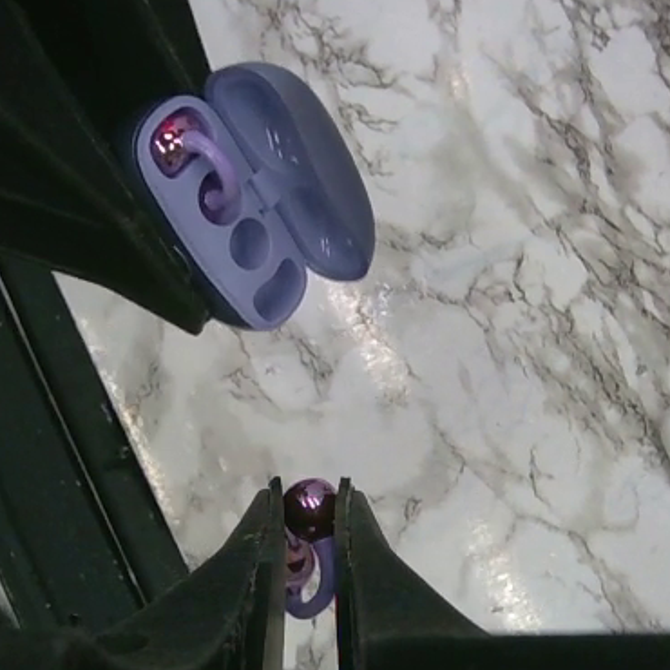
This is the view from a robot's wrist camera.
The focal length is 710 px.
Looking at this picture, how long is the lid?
5.9 centimeters

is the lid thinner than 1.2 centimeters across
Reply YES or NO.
NO

